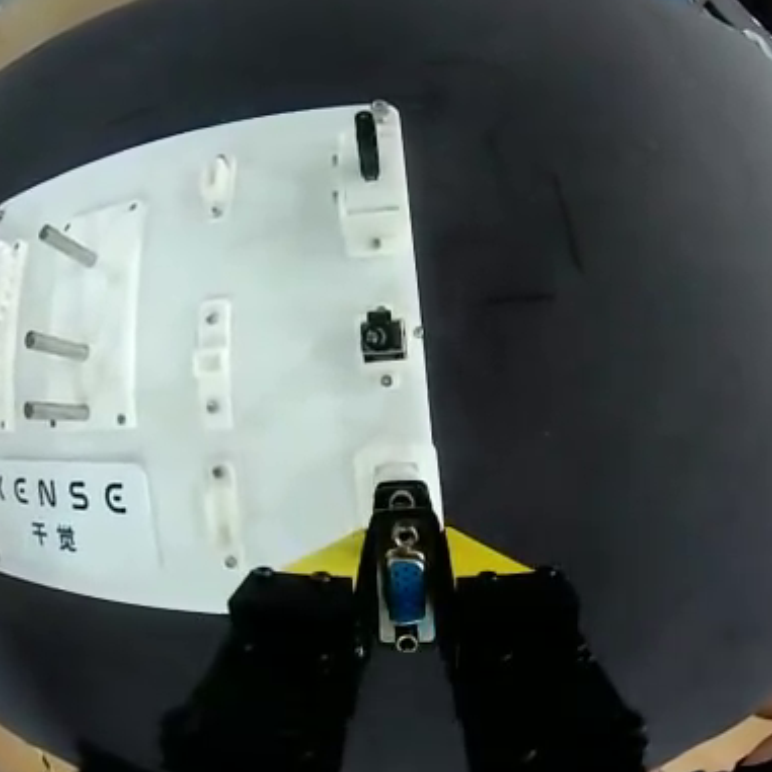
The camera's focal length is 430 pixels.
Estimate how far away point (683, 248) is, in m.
0.215
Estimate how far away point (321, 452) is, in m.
0.178
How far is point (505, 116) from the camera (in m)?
0.212
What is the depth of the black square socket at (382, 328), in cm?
16.2
